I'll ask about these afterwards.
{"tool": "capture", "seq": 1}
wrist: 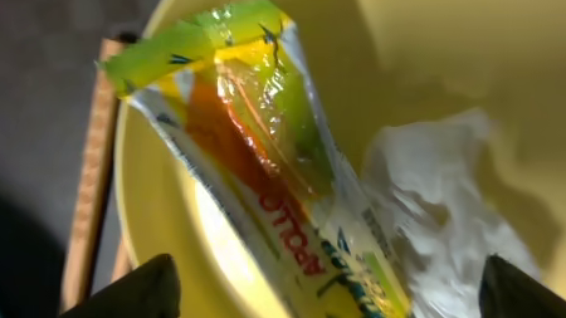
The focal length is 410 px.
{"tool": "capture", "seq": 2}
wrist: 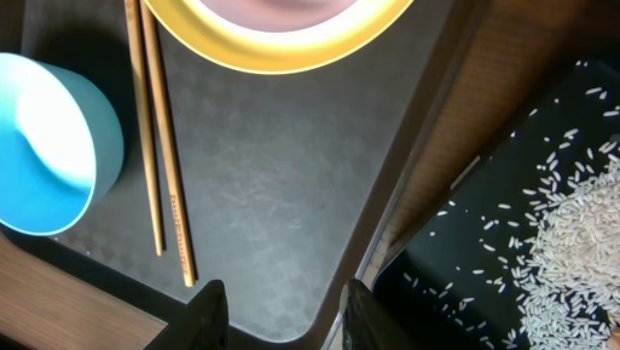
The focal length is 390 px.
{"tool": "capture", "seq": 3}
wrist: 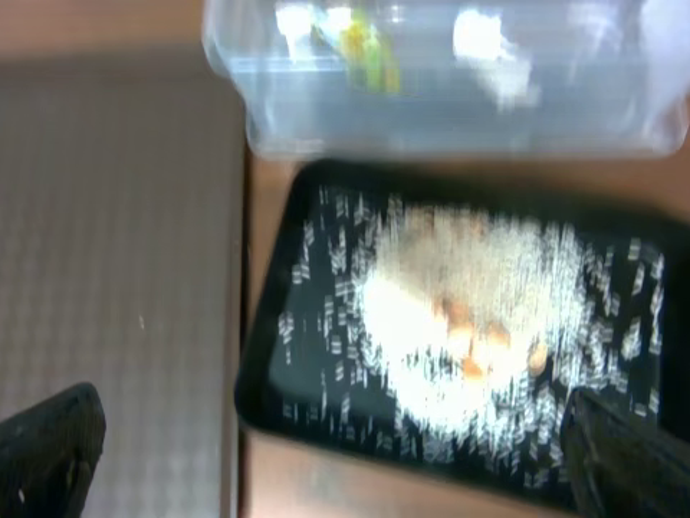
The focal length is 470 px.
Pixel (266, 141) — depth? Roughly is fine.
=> Depth: 0.36 metres.
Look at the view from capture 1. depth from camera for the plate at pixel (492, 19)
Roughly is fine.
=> I'd say 0.11 metres.
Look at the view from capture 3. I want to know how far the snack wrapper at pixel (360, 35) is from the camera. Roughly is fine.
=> Roughly 0.38 metres.
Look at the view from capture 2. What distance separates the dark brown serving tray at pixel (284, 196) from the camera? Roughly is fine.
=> Roughly 0.26 metres from the viewpoint.
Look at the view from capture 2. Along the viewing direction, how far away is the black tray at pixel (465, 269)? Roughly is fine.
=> 0.25 metres.
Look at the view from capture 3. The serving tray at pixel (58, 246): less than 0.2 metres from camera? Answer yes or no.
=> no
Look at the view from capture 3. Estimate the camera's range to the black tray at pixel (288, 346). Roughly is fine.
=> Maybe 0.32 metres.
